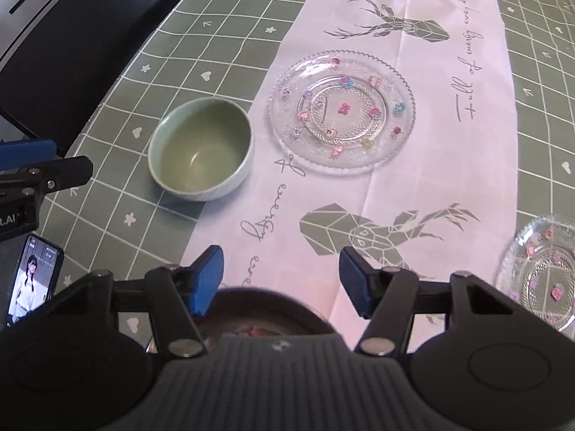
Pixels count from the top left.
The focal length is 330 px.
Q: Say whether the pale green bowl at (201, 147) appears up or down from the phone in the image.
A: Up.
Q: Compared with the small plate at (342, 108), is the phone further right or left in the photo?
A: Left.
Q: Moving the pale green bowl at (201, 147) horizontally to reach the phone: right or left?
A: Left.
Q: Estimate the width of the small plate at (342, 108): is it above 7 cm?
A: Yes.
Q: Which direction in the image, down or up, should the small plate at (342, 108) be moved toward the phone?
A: Down.
